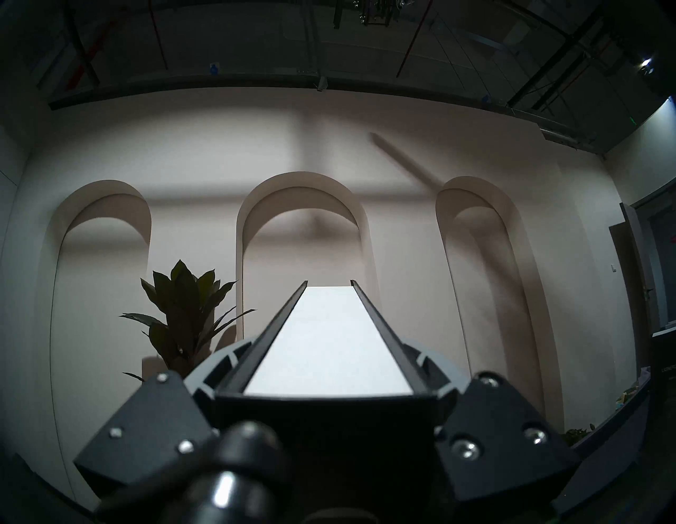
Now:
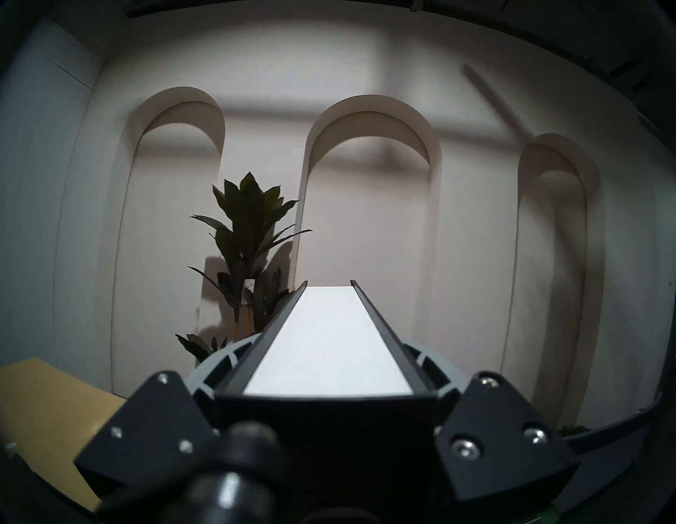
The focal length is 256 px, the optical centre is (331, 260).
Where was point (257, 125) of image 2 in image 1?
[184, 212]
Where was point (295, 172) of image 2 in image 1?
[228, 254]
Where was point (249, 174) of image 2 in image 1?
[180, 262]
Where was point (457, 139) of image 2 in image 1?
[377, 200]
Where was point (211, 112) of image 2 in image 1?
[136, 204]
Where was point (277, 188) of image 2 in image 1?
[211, 272]
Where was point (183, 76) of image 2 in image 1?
[107, 169]
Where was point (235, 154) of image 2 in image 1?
[165, 243]
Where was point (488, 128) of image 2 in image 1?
[402, 184]
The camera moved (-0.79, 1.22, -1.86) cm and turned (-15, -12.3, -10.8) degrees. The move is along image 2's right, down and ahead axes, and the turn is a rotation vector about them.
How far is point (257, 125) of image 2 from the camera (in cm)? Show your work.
In image 1: (184, 212)
Lens distortion: small
With the camera's turn undone = (184, 212) rotated by (15, 12.3, 10.8) degrees = (257, 123)
Parallax in y = 123 - 125 = -2 px, too small to triangulate
Depth ≈ 144.5 cm
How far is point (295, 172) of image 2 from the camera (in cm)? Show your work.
In image 1: (228, 254)
Lens distortion: small
With the camera's turn undone = (228, 254) rotated by (15, 12.3, 10.8) degrees = (293, 173)
Parallax in x = 293 - 295 = -2 px, too small to triangulate
Depth ≈ 143.4 cm
